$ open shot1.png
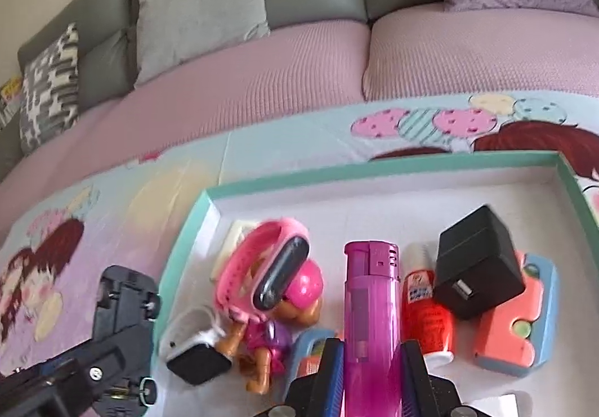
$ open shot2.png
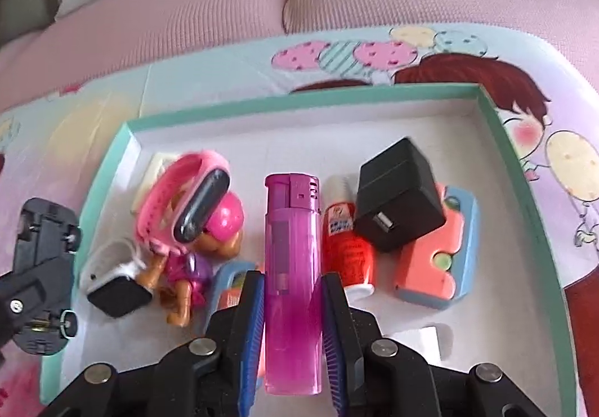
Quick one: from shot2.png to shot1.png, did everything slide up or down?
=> Down.
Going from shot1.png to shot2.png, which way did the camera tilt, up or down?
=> Down.
